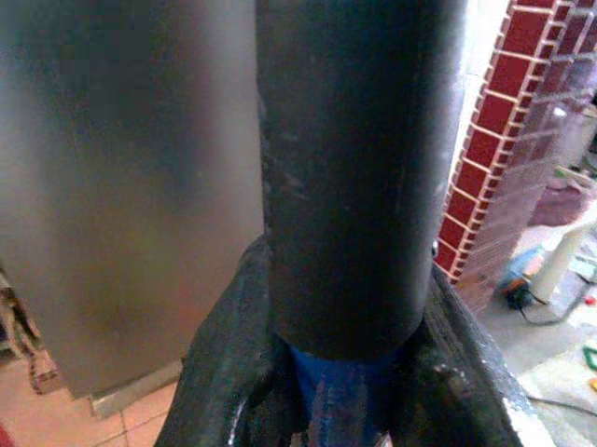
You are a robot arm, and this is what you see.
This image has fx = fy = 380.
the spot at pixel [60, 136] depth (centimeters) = 51.2
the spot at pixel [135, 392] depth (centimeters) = 83.6
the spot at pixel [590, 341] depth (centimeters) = 103.2
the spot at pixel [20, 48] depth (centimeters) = 44.6
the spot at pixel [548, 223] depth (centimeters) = 80.9
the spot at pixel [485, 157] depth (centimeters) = 50.0
